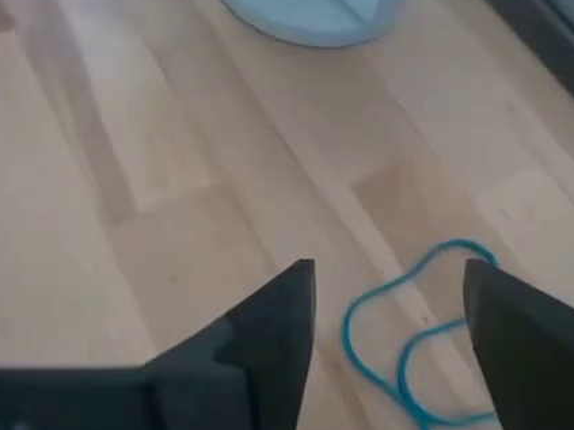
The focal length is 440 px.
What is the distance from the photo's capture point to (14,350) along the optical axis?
0.466 feet

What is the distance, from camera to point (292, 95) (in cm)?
19.4

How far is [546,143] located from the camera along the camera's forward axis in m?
0.200

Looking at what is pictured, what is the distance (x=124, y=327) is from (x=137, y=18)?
0.135m

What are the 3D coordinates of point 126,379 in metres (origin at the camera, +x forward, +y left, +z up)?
(0.035, 0.012, -0.013)

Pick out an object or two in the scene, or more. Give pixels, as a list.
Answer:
- blue rubber band (411, 337)

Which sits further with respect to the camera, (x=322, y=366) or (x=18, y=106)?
(x=18, y=106)

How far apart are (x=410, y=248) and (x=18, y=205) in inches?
5.54

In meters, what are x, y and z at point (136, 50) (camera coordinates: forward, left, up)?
(0.194, 0.063, 0.070)

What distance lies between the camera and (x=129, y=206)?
0.165 m

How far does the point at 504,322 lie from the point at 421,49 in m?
0.173

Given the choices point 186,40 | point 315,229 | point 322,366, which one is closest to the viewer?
point 322,366

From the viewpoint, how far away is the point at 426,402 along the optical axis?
147 mm

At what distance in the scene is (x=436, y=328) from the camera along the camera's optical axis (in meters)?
0.157

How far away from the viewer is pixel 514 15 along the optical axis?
23.6 centimetres

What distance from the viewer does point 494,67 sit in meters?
0.217

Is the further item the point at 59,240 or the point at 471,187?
the point at 471,187

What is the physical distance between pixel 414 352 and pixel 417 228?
48 mm
